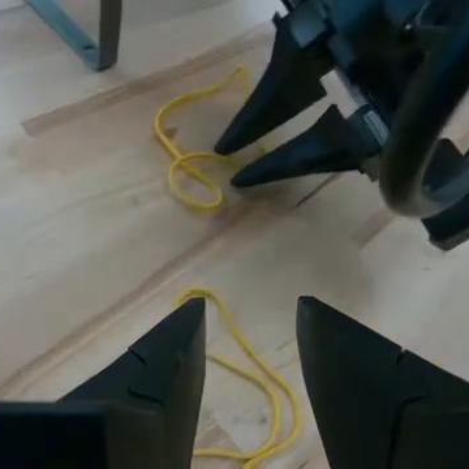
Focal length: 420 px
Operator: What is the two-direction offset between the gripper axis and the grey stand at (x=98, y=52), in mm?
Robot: Shift 83 mm left and 75 mm up.
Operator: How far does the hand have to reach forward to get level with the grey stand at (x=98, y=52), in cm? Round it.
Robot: Around 19 cm to go.
